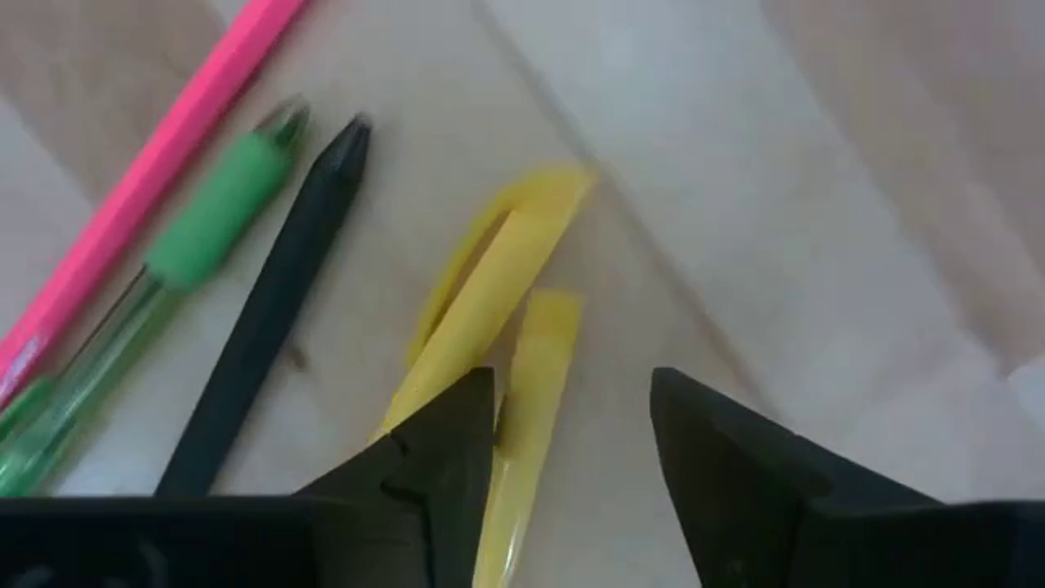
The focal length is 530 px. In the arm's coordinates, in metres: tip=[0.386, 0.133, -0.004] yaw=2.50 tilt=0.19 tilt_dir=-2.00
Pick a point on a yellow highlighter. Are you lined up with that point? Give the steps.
Yellow highlighter: pixel (531, 211)
Spot straight below the gripper: (574, 382)
Offset right in the picture: about -0.009 m
Offset up in the picture: about 0.036 m
Picture right, in the arm's axes = (cos(yaw), sin(yaw)) = (cos(2.50), sin(2.50)) = (-0.801, 0.598)
Picture up, in the arm's axes = (-sin(yaw), cos(yaw)) = (-0.598, -0.801)
Move = offset right * picture right + offset up * picture up = -0.009 * (-0.801, 0.598) + 0.036 * (-0.598, -0.801) = (-0.014, -0.034) m
Target = tip + move = (0.386, 0.133) + (-0.014, -0.034) = (0.372, 0.099) m
Length of the move = sqrt((-0.014)^2 + (-0.034)^2) = 0.037 m
Lined up (within 0.02 m)? 0.037 >= 0.02, so no
